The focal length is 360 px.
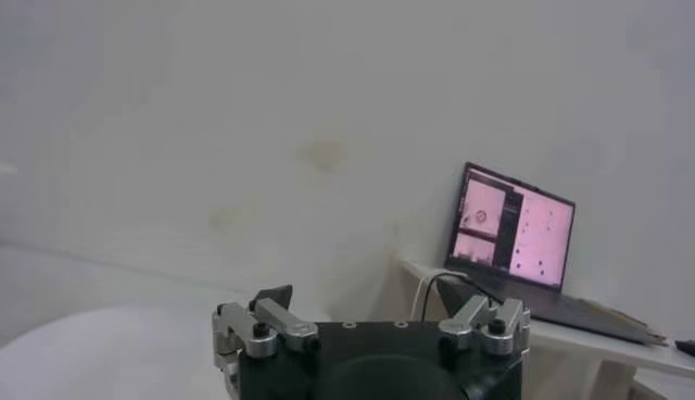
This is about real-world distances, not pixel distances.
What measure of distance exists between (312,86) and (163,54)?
27.7cm

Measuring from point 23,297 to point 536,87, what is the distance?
1078 millimetres

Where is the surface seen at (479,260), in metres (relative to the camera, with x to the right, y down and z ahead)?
(0.301, 0.125, 0.833)

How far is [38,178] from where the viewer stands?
0.616 metres

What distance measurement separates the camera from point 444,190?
2.771 ft

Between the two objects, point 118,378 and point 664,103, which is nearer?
point 118,378

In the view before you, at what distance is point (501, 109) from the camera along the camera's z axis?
2.831ft

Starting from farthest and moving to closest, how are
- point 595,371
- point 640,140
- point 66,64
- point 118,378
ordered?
point 640,140
point 595,371
point 66,64
point 118,378

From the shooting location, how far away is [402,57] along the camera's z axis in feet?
2.543

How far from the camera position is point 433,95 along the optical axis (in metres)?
0.808

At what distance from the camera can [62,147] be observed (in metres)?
0.623

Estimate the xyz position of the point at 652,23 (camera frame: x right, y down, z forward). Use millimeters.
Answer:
(822, -498, 966)

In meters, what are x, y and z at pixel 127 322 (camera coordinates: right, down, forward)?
(-0.290, 0.150, 0.462)

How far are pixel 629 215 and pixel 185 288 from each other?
118.0 centimetres

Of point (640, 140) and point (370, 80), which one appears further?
point (640, 140)

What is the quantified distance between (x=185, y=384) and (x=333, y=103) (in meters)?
0.559

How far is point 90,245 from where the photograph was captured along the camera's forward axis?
65.0 cm

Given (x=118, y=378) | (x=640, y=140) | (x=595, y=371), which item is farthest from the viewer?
(x=640, y=140)

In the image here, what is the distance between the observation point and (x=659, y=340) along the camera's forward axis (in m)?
0.681

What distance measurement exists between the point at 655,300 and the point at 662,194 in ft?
1.094

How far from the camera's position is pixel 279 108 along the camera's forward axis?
2.345ft

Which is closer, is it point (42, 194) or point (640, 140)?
point (42, 194)

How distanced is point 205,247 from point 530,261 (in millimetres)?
755
